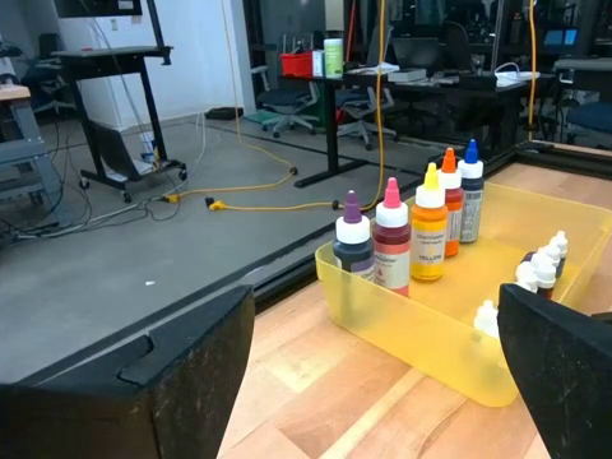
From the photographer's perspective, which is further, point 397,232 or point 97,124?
point 97,124

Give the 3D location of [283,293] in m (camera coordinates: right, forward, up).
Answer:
(-0.022, 0.420, -0.065)

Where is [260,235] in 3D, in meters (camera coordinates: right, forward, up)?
(-0.261, 2.476, -0.034)

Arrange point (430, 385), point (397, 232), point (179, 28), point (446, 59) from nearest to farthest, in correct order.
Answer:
point (430, 385)
point (397, 232)
point (446, 59)
point (179, 28)

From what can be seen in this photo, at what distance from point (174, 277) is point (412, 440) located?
2005mm

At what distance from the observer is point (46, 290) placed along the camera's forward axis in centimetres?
209.5

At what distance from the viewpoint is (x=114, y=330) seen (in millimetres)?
1773

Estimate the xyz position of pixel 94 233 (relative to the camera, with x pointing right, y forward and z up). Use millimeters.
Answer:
(-1281, 2623, -28)

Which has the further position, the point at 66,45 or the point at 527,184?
the point at 66,45

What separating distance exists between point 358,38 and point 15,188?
242.3 cm

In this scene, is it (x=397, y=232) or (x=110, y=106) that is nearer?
(x=397, y=232)

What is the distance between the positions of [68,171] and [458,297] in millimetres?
3916

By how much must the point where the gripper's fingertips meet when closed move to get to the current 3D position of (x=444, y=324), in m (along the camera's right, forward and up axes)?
(0.076, 0.167, -0.045)

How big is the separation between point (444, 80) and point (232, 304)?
2.402 meters

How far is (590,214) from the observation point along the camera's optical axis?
0.396 meters

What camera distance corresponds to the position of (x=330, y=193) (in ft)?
9.896

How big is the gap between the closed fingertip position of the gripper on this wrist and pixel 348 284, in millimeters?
228

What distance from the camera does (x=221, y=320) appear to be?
8.6 cm

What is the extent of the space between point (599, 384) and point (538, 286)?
309mm

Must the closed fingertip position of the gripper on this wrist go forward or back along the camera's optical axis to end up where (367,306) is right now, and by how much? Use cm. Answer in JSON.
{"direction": "forward", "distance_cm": 22.0}

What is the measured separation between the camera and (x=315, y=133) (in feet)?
14.628

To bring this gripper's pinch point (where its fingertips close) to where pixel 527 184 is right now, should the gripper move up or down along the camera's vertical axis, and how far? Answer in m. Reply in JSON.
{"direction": "up", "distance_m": 0.094}

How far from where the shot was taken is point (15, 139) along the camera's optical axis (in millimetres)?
2858

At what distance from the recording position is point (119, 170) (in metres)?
3.125

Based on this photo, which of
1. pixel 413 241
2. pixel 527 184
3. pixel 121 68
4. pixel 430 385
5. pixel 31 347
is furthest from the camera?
pixel 121 68

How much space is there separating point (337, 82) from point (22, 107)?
76.92 inches

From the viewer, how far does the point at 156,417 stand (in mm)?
64
